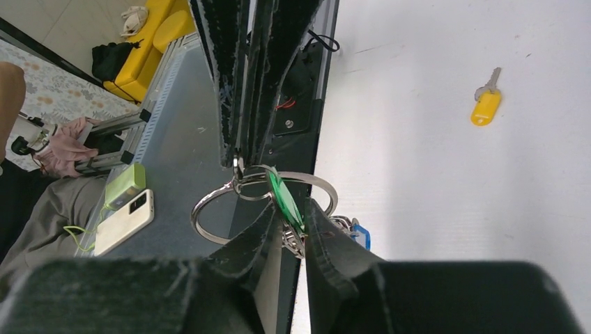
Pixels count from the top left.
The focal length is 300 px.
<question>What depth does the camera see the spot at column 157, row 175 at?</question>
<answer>65.2cm</answer>
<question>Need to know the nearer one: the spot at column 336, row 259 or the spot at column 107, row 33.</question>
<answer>The spot at column 336, row 259</answer>
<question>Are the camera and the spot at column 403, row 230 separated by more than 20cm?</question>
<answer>Yes</answer>
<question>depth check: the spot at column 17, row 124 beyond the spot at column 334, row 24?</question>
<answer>Yes</answer>
